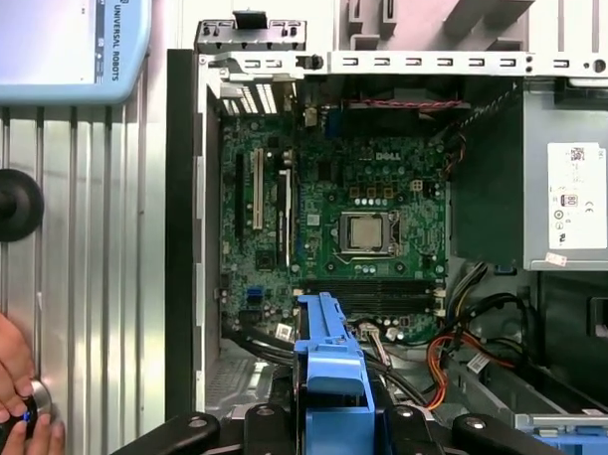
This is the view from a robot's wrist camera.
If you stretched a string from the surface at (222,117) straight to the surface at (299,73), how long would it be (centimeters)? 17.5 centimeters
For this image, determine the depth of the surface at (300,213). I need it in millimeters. 426 millimeters
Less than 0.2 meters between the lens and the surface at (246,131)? no
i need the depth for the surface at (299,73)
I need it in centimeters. 27.5 centimeters
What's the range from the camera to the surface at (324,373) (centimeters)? 11.7 centimeters
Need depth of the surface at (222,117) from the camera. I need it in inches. 16.8 inches
